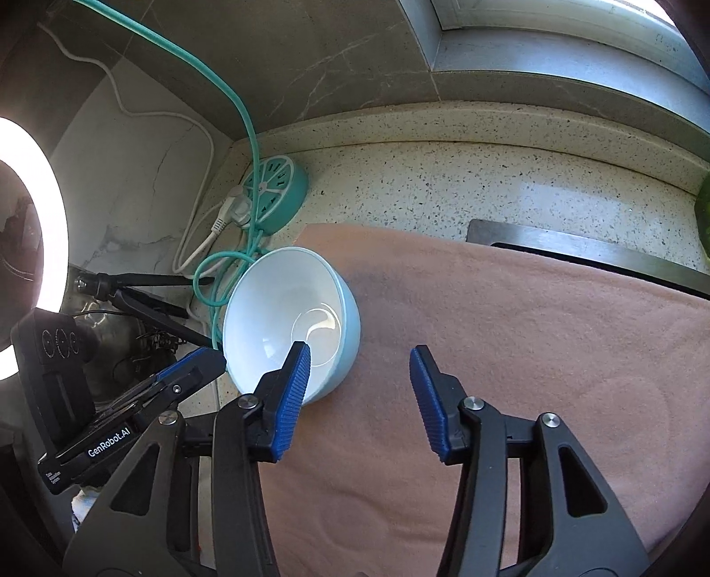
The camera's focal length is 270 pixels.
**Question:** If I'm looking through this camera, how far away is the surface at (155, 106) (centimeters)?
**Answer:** 26.2cm.

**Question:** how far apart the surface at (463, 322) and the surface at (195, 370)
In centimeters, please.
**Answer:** Roughly 17.4cm in a straight line.

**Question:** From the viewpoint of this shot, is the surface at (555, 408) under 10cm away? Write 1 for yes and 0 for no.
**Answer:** 0

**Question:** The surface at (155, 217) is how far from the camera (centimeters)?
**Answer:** About 32.2cm.

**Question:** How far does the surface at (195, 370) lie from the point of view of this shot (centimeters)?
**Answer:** It's 13.9cm away.

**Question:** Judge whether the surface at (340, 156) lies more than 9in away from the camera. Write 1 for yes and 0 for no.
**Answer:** 1

